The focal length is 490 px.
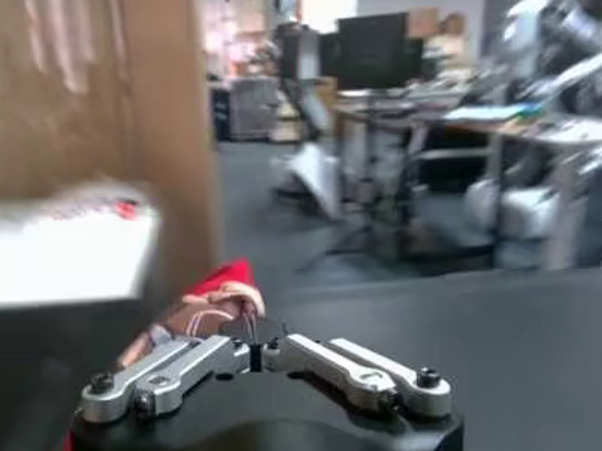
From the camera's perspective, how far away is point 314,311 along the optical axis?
0.62 metres

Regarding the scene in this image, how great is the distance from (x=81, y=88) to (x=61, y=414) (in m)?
1.06

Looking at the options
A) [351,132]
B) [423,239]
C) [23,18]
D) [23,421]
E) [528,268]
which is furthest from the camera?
[351,132]

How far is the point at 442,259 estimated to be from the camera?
2702 mm

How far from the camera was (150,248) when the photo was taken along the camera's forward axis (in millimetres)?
897

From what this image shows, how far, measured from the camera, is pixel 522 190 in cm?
301.3

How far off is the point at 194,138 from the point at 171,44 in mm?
209

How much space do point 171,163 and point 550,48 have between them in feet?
8.14

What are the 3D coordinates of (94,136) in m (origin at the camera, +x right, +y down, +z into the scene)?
(-0.579, -0.250, 1.307)

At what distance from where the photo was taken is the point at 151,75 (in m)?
1.15

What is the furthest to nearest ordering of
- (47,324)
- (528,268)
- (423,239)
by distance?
(423,239) → (528,268) → (47,324)

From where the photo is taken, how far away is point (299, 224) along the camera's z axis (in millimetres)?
3287

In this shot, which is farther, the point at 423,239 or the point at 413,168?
the point at 423,239

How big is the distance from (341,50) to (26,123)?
147.8 centimetres

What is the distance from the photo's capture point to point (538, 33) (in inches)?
105.33

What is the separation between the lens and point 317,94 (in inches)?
152.31

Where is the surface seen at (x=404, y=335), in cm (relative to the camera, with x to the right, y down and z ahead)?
(11.3, 12.3, 57.6)

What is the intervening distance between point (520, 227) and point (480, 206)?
321 millimetres

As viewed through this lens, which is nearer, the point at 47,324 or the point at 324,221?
the point at 47,324

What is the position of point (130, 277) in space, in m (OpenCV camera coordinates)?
(-0.272, 0.083, 0.758)

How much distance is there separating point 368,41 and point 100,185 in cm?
153.4

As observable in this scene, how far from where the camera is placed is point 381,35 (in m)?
2.18
